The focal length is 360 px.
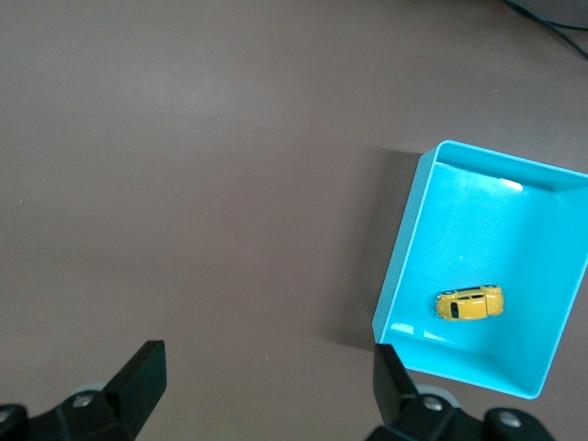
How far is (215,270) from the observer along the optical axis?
1.976ft

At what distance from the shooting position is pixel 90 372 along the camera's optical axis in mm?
636

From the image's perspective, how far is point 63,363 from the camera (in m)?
0.636

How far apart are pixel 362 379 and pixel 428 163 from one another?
383 millimetres

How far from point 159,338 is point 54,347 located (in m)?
0.196

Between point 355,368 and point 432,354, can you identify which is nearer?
point 432,354

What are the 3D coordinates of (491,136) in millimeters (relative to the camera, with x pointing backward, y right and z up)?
(-556, 308, 135)

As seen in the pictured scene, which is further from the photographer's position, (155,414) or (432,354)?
(155,414)

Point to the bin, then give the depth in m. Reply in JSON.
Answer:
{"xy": [403, 248], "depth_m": 0.503}

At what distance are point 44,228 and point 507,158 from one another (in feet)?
2.406

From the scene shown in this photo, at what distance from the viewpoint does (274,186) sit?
1.904 ft

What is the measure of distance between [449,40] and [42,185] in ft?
2.303

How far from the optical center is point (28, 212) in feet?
1.983

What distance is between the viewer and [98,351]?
0.630 meters

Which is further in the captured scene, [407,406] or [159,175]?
[159,175]

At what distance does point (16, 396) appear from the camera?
648 millimetres

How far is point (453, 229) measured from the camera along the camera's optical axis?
22.62 inches

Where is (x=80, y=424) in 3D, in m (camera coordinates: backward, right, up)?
(-0.095, -0.058, -0.055)
